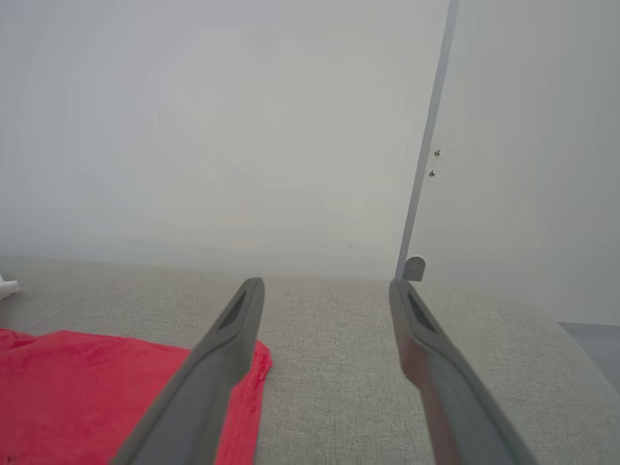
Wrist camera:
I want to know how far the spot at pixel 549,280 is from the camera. 0.683 m
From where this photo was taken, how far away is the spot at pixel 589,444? 0.239 m
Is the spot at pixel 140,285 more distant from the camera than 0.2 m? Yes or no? Yes
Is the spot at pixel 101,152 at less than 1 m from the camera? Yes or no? Yes
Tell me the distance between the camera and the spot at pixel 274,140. 0.525 m
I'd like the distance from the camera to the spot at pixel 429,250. 0.650 m
